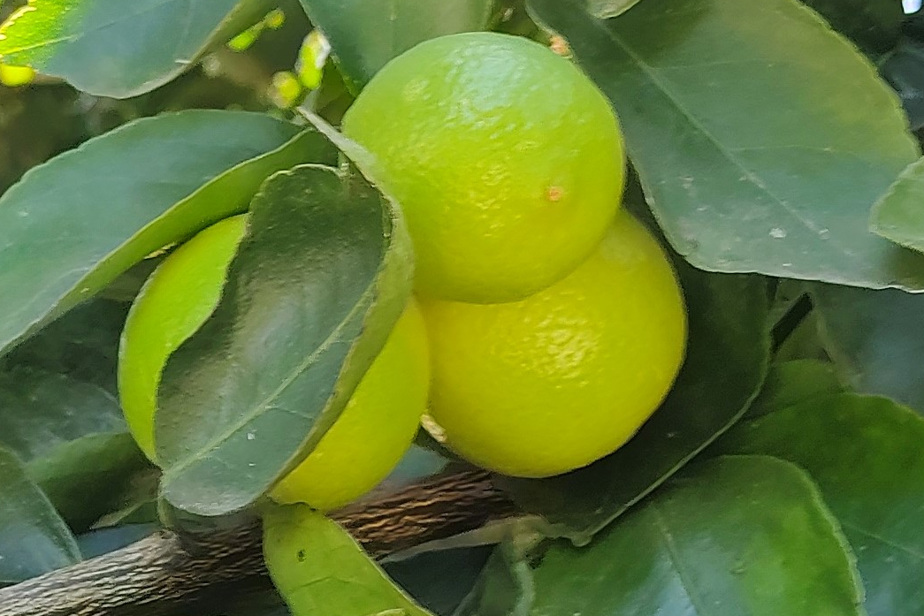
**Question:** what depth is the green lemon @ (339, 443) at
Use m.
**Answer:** 0.268 metres.

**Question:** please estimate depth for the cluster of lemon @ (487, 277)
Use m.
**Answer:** 0.271 metres.

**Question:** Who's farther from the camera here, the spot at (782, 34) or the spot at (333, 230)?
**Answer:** The spot at (782, 34).

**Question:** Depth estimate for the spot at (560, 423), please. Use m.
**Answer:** 0.284 metres.

